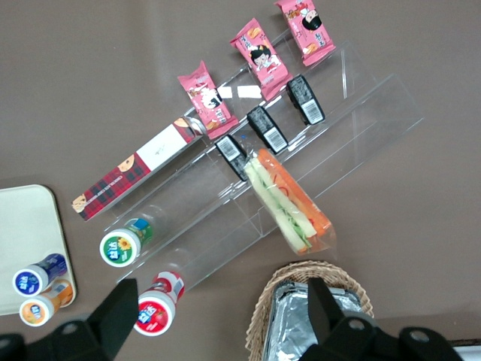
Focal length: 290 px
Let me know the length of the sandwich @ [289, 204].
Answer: approximately 15.6cm
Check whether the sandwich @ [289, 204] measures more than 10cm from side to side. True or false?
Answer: false
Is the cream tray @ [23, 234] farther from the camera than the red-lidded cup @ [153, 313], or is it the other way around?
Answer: the cream tray
